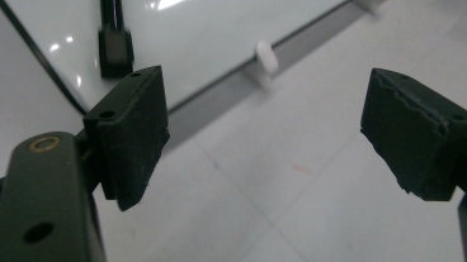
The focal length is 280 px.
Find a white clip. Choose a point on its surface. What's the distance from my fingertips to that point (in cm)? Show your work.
Where the fingertips would meet: pixel (260, 98), depth ≈ 10.8 cm
White clip: pixel (260, 71), depth ≈ 20.1 cm
Forward = object depth − fingertip depth = 20.1 − 10.8 = 9.3 cm
Right of the fingertips ≈ 0.4 cm
Down from the fingertips ≈ -2.4 cm
Distance = √(forward² + right² + down²) = √(9.3² + 0.4² + (-2.4)²) = 9.6 cm
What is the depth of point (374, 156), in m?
0.198
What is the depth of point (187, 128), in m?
0.191
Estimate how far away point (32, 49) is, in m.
0.127
